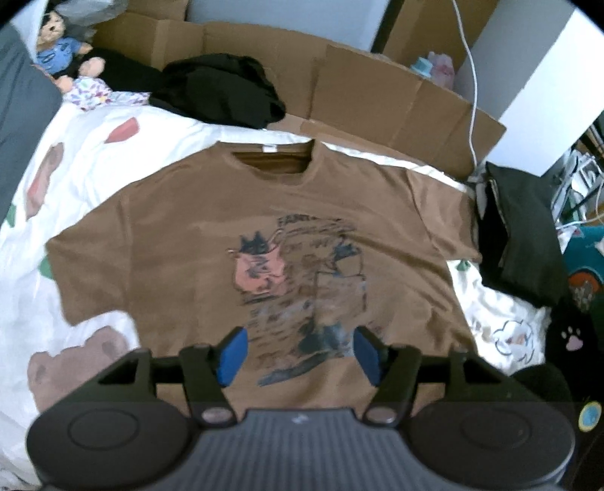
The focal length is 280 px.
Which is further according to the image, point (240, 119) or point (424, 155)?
point (424, 155)

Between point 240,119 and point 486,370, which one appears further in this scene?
point 240,119

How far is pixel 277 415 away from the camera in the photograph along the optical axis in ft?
0.201

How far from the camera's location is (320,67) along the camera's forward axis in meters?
0.501

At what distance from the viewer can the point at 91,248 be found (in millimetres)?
367

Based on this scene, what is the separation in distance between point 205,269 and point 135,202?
183mm

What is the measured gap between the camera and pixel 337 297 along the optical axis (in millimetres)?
428

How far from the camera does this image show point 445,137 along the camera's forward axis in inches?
21.73

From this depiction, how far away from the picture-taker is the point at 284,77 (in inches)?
21.78

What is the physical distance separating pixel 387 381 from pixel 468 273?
526 millimetres

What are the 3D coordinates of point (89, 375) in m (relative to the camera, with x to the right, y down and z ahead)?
(-0.306, 0.160, 0.301)

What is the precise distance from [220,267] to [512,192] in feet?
2.115

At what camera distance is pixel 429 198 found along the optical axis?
54.7 centimetres

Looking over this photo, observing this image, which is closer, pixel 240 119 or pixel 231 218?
pixel 231 218

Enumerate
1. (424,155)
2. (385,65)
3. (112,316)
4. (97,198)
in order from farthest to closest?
(424,155), (385,65), (97,198), (112,316)

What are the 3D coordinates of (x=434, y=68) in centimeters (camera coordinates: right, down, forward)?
(38.3, -55.8, 57.8)

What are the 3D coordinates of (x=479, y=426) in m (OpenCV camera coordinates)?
(0.044, 0.039, 0.049)

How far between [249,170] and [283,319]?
273mm

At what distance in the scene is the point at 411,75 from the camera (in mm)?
453

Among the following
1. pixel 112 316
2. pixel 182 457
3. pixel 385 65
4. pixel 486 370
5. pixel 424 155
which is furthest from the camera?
pixel 424 155

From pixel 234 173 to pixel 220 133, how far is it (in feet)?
0.424

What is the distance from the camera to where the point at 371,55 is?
1.475 feet

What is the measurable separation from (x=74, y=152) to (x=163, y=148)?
0.195 metres
